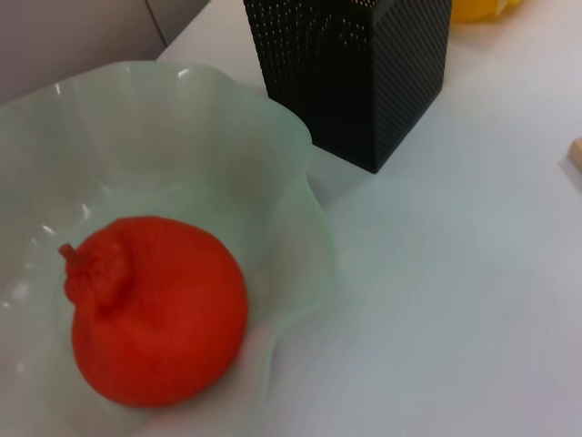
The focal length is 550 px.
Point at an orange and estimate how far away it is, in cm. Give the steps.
Position in the image: (155, 314)
Endpoints: (146, 217), (170, 404)
Size in pixels = sqrt((170 - 146)^2 + (404 - 217)^2) = 189 px
True size: about 8.2 cm
Depth = focal length * true size / size in pixels = 550 * 8.2 / 189 = 23.9 cm
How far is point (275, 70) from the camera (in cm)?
28.1
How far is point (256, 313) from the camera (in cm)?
25.8
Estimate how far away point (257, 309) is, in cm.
26.1
